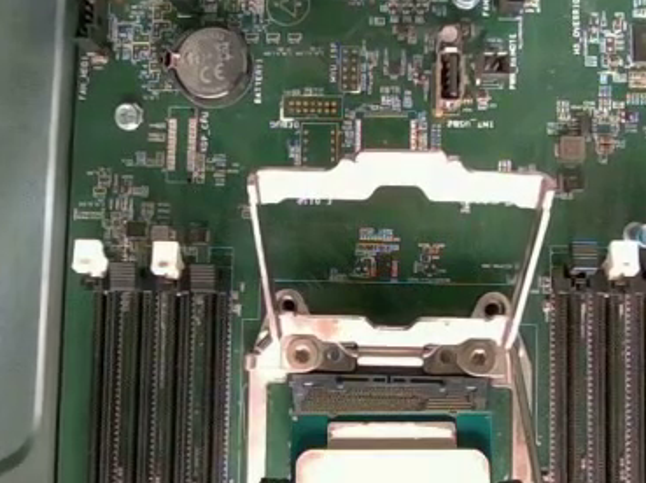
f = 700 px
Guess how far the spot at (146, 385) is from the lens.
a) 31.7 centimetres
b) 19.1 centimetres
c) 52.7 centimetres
b

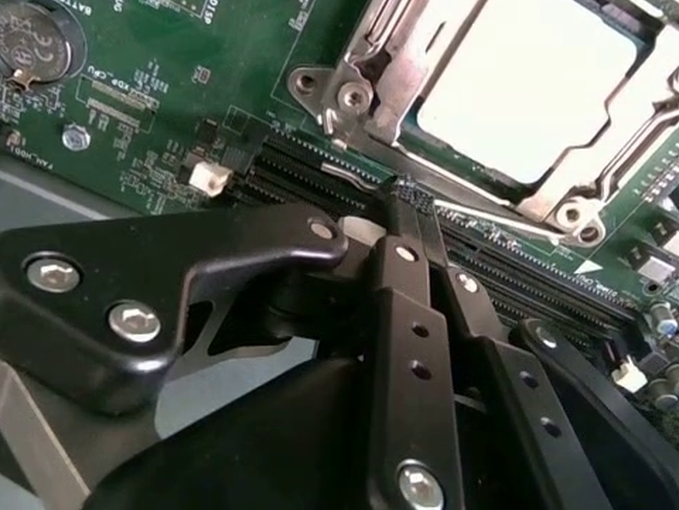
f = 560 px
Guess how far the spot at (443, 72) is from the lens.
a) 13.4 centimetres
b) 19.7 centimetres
a

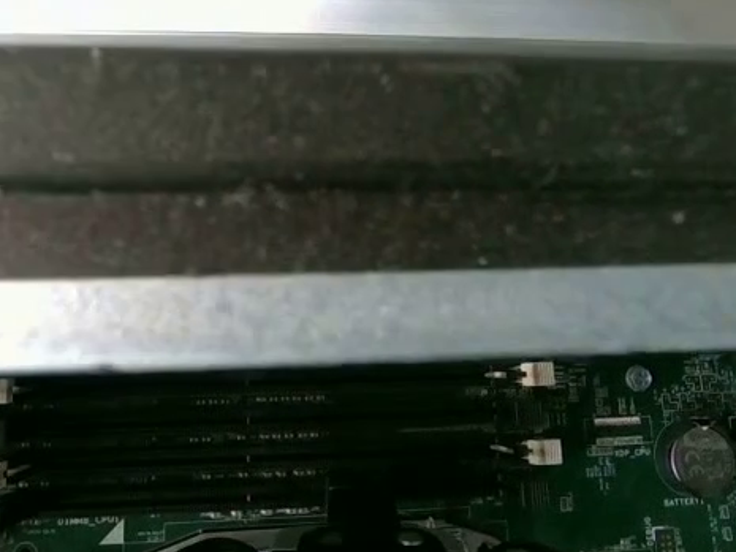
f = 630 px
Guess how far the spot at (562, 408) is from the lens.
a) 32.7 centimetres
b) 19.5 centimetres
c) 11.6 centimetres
b

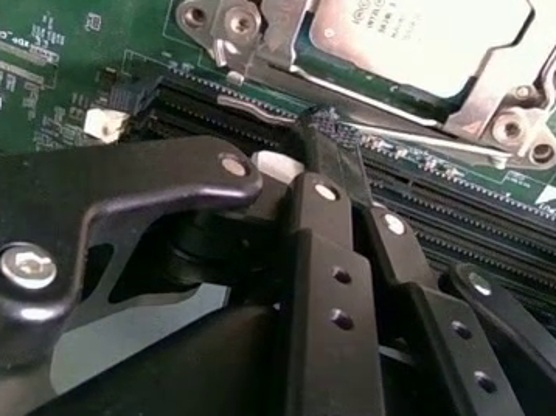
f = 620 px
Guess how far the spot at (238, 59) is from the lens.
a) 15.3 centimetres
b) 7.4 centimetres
a

